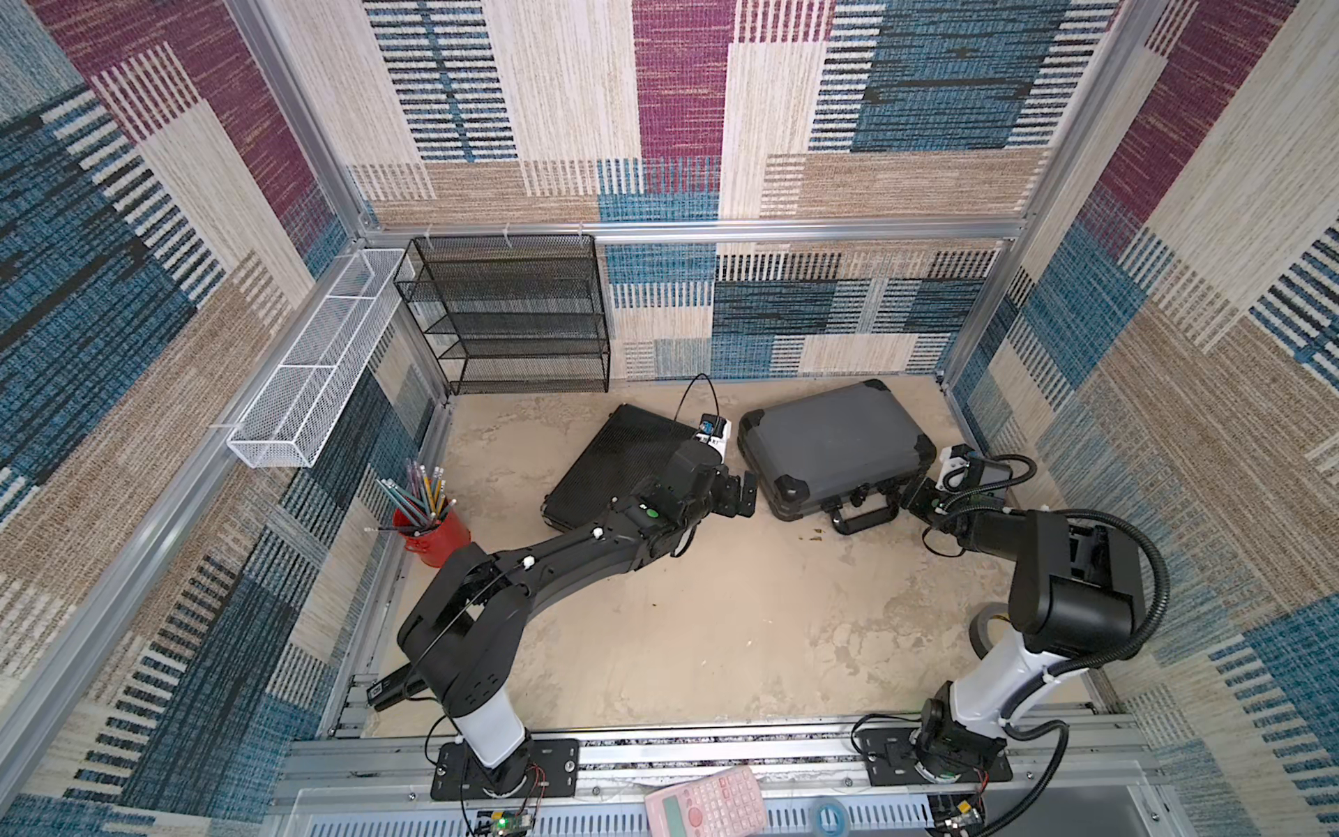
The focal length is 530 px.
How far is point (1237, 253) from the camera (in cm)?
61.4
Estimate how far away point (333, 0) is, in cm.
70.2
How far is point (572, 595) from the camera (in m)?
0.557
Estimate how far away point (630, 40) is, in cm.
73.8
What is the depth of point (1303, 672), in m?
0.565
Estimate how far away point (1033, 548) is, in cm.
52.8
